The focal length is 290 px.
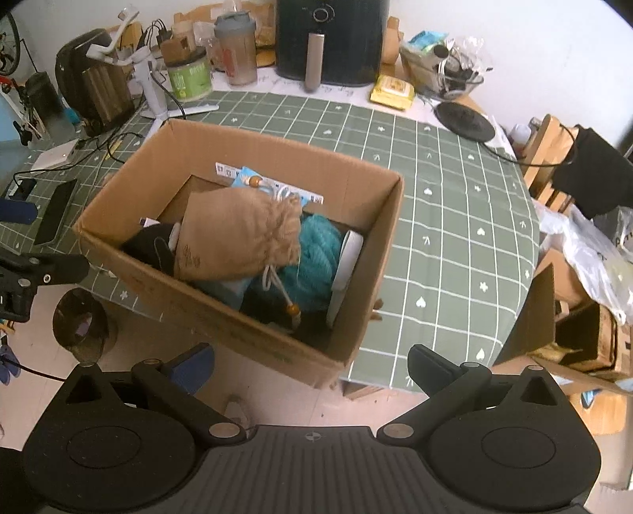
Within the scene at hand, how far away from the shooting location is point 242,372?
1.025 metres

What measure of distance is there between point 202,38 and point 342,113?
1.481ft

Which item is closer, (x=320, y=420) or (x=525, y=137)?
(x=525, y=137)

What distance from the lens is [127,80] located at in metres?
0.665

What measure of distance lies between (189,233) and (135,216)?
0.246 ft

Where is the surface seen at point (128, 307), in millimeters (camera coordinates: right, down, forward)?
(-249, 44, 348)

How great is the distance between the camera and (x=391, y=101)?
54.4 centimetres

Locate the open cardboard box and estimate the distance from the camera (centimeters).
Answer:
(367,221), 28.9 centimeters

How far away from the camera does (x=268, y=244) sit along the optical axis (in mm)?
246

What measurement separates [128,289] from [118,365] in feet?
3.040

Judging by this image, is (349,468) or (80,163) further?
(80,163)

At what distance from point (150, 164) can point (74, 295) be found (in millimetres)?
1078

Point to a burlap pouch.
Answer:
(237, 237)

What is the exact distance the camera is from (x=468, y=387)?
0.242ft

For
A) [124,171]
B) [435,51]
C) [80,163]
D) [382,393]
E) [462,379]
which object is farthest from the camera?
[382,393]

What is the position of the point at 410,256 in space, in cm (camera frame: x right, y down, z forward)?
(13.5, -2.6, 39.3)

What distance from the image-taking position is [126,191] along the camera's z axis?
0.252 metres

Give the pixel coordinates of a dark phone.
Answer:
(55,211)

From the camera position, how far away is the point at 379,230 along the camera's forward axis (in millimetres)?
247

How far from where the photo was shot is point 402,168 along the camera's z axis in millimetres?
471
